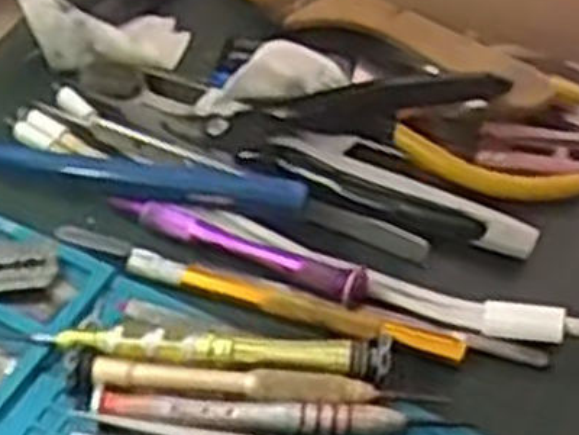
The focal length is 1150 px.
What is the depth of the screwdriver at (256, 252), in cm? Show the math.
Edges: (119, 205), (365, 292)
Actual size parallel to the image plane: about 8.9 cm
Size in the image = sqrt((365 - 119)^2 + (292 - 205)^2) = 261 px
Distance from the camera = focal length * actual size / size in the image = 1150 * 8.9 / 261 = 39.2 cm
